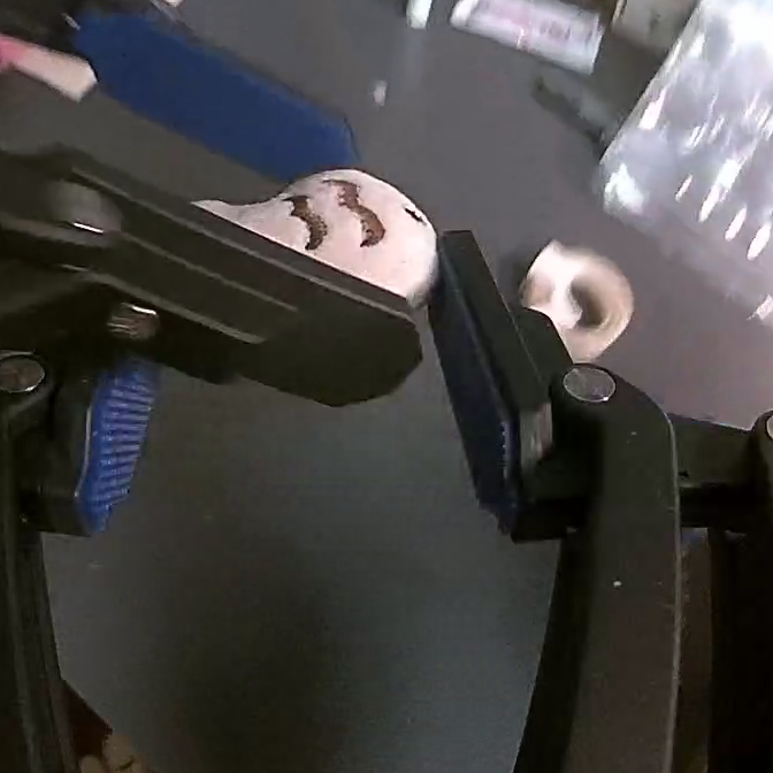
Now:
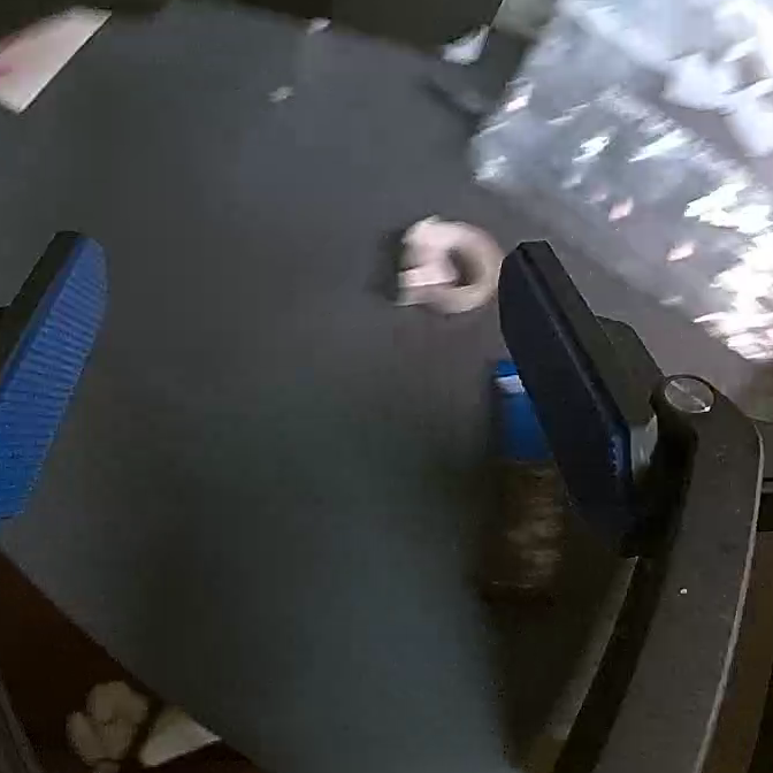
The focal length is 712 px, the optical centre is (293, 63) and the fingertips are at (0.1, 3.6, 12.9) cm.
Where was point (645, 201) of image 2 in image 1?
out of view
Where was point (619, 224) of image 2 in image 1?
[758, 261]
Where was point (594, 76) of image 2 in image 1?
[732, 90]
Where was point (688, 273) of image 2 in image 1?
out of view
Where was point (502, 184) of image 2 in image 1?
[632, 211]
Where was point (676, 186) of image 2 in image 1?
out of view
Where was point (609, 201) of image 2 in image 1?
[746, 234]
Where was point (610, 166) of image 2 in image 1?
[746, 193]
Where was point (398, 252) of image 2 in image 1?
[520, 286]
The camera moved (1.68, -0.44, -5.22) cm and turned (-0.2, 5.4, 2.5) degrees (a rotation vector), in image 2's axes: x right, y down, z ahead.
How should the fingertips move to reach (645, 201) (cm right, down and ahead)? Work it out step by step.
Same point in image 1: out of view, so can't triangulate
Estimated depth ~ 32.2 cm
Right of the camera ~ 17.7 cm
Down from the camera ~ 7.0 cm
From the fingertips = (right, down, depth) - fingertips = (17.7, 7.0, 32.2) - (0.1, 3.6, 12.9) = (17.6, 3.4, 19.3) cm
If I closed now, would that point be between the fingertips? no
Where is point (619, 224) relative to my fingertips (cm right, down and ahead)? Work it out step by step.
Same point in image 1: (758, 261)
Lens distortion: too large to triangulate
Estimated depth ~ 32.4 cm
Right of the camera ~ 16.4 cm
Down from the camera ~ 8.1 cm
From the fingertips = (right, down, depth) - fingertips = (16.4, 8.1, 32.4) - (0.1, 3.6, 12.9) = (16.3, 4.5, 19.5) cm
If I closed now, would that point be between the fingertips? no
